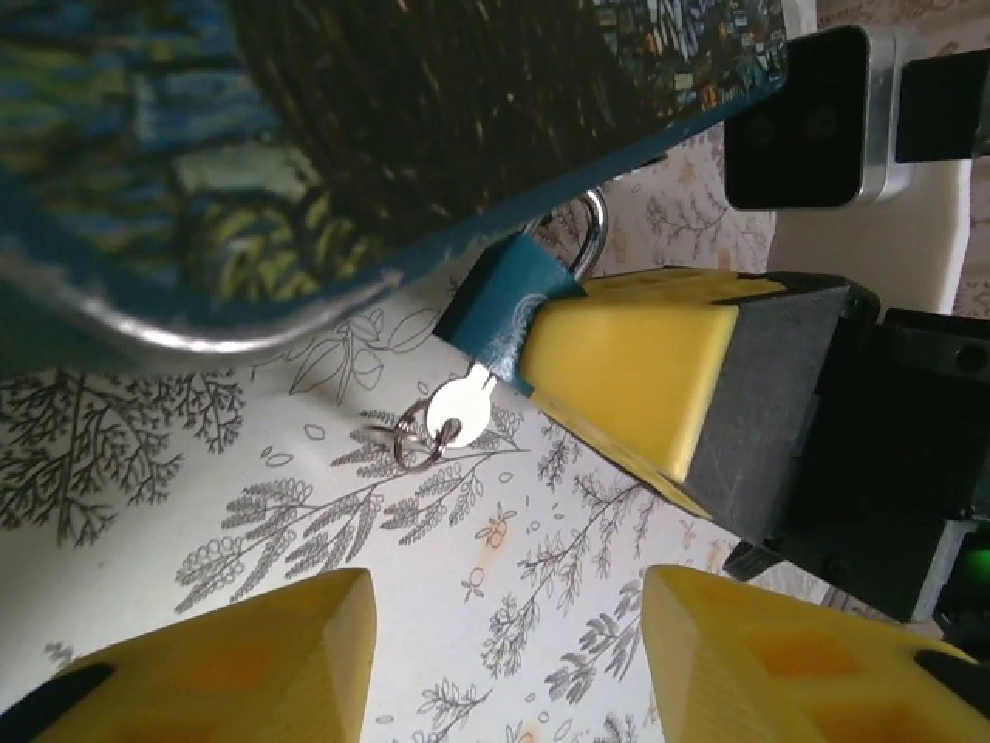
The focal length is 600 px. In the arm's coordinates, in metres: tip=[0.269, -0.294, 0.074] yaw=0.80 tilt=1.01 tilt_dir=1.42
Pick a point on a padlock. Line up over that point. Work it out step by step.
Padlock: at (517, 277)
Where the gripper would land: (295, 545)
Gap right in the image ≈ 0.010 m
Gap up in the image ≈ 0.051 m
Image right, in the arm's axes = (cos(yaw), sin(yaw)) = (cos(0.80), sin(0.80)) = (0.697, 0.717)
Image up, in the arm's axes = (-sin(yaw), cos(yaw)) = (-0.717, 0.697)
Move = gap right · image right + gap up · image up = 0.010 · (0.697, 0.717) + 0.051 · (-0.717, 0.697) = (-0.030, 0.043) m
New position = tip + move = (0.269, -0.294) + (-0.030, 0.043) = (0.239, -0.251) m
Distance to move = √((-0.030)² + 0.043²) = 0.052 m
Lined up before moving (within 0.02 m)? 0.052 ≥ 0.02, so no
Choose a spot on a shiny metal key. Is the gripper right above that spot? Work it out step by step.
Shiny metal key: at (461, 401)
Where the gripper would land: (295, 545)
Gap right in the image ≈ 0.052 m
Gap up in the image ≈ 0.031 m
Image right, in the arm's axes = (cos(yaw), sin(yaw)) = (cos(0.80), sin(0.80)) = (0.697, 0.717)
Image up, in the arm's axes = (-sin(yaw), cos(yaw)) = (-0.717, 0.697)
Move = gap right · image right + gap up · image up = 0.052 · (0.697, 0.717) + 0.031 · (-0.717, 0.697) = (0.014, 0.059) m
New position = tip + move = (0.269, -0.294) + (0.014, 0.059) = (0.283, -0.235) m
Distance to move = √(0.014² + 0.059²) = 0.061 m
Lined up (within 0.02 m)? 0.061 ≥ 0.02, so no
